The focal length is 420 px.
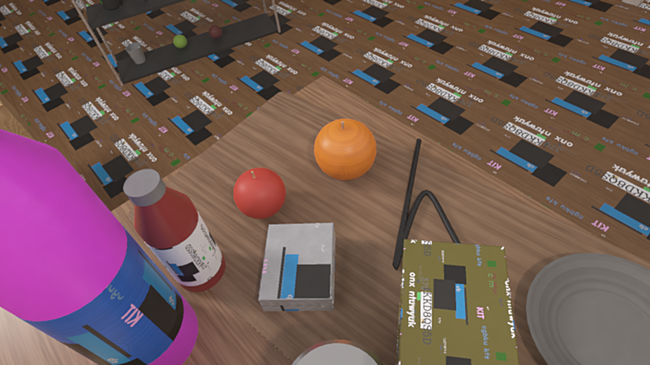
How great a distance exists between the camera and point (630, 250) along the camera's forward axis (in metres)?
1.239

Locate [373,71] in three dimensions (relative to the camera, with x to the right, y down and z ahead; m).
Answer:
(0.218, -0.503, 1.911)

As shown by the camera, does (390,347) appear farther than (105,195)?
No

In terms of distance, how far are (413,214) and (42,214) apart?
0.351 m

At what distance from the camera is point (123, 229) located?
1.037 ft

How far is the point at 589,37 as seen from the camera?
74.94 inches

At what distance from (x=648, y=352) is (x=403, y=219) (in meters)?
0.242

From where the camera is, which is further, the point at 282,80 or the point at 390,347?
the point at 282,80

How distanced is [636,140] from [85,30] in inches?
108.58

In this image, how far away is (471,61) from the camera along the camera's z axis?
6.165 feet

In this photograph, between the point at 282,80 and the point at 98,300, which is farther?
the point at 282,80

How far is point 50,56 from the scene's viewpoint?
7.515 ft

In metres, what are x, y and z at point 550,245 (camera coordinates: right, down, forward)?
(0.234, 0.065, 0.440)

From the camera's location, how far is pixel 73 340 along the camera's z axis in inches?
11.98

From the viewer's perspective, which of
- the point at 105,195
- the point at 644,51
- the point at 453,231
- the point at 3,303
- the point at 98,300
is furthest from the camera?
the point at 644,51

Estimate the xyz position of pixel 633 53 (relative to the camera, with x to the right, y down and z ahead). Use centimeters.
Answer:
(131.4, -55.1, 180.1)

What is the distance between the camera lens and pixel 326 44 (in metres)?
2.087

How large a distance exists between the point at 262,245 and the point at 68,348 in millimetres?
217

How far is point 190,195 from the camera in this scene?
535 mm

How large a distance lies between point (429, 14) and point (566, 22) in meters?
0.636

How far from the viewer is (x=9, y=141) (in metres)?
0.231

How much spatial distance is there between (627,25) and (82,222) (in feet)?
7.807

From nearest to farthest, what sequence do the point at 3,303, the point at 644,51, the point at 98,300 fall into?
the point at 3,303 → the point at 98,300 → the point at 644,51
